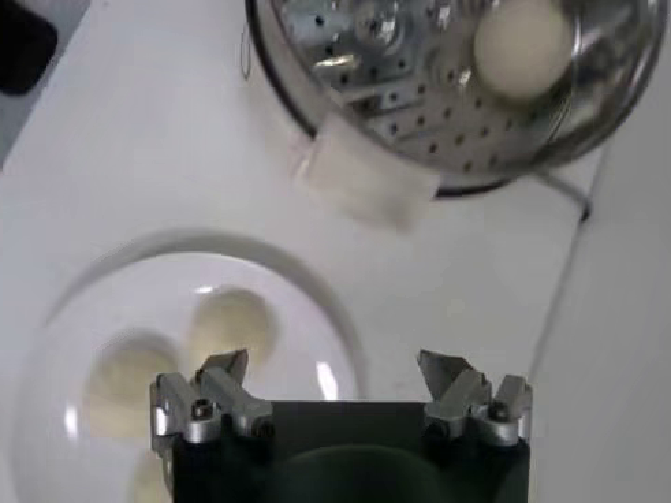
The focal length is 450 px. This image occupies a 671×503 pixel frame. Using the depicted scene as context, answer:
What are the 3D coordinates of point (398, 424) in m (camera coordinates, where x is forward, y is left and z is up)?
(0.156, -0.022, -0.060)

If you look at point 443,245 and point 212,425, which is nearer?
point 212,425

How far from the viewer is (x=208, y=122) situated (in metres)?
0.446

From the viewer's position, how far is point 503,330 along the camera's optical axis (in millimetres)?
524

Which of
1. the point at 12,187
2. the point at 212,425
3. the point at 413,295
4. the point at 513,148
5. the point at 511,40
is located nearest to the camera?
the point at 212,425

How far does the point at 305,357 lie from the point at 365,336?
0.072m

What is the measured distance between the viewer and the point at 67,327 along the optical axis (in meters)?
0.386

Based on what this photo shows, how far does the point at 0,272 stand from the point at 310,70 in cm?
34.0

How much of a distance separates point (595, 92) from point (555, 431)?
34.2 cm

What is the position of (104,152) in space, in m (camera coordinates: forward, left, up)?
(0.419, 0.222, 0.095)

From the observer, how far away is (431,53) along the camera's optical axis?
0.354m

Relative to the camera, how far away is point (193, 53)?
0.446 meters

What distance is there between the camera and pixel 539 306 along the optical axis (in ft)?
1.766

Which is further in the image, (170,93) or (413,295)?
(413,295)

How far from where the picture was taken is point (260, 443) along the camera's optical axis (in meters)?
0.142

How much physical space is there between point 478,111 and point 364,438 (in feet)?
0.978

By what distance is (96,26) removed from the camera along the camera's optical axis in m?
0.423

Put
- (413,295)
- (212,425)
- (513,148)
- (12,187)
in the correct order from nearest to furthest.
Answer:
(212,425)
(513,148)
(12,187)
(413,295)

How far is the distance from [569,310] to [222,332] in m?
0.394

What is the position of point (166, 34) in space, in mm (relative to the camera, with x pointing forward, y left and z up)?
(440, 170, 217)

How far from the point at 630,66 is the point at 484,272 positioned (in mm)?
259

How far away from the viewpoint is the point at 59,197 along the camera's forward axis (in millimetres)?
406

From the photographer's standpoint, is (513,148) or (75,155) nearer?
(513,148)
